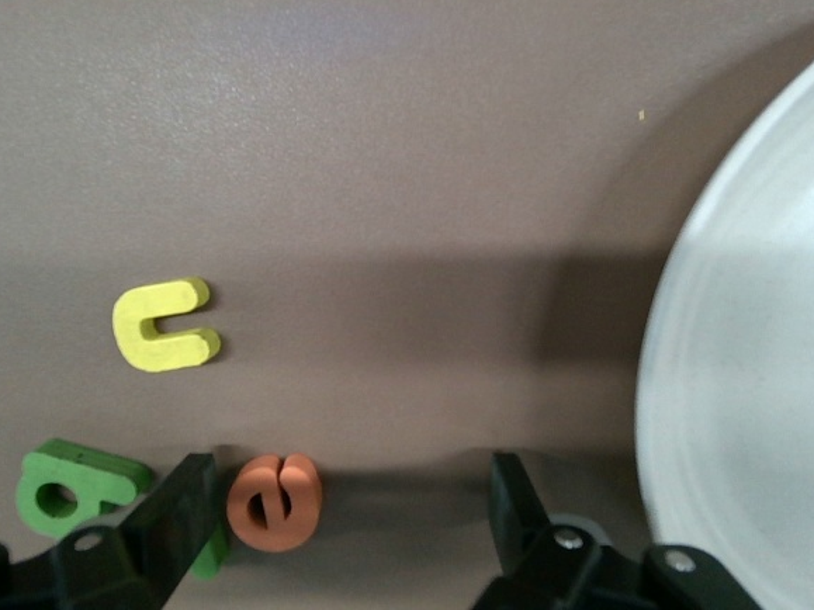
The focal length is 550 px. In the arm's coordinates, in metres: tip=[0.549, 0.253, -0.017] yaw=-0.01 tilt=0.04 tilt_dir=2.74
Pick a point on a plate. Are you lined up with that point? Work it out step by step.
Plate: at (737, 402)
Going straight down, the gripper lands at: (357, 472)
Offset right in the image ≈ 0.102 m
Offset up in the image ≈ 0.028 m
Image right, in the arm's axes = (cos(yaw), sin(yaw)) = (cos(-0.01), sin(-0.01)) = (1.000, -0.010)
Image up, in the arm's axes = (-sin(yaw), cos(yaw)) = (0.010, 1.000)
Move = offset right * image right + offset up * image up = 0.102 * (1.000, -0.010) + 0.028 * (0.010, 1.000) = (0.102, 0.027) m
Goal = tip + move = (0.549, 0.253) + (0.102, 0.027) = (0.651, 0.280) m
Length of the move = sqrt(0.102^2 + 0.027^2) = 0.106 m
Lined up (within 0.02 m)? 0.106 >= 0.02, so no
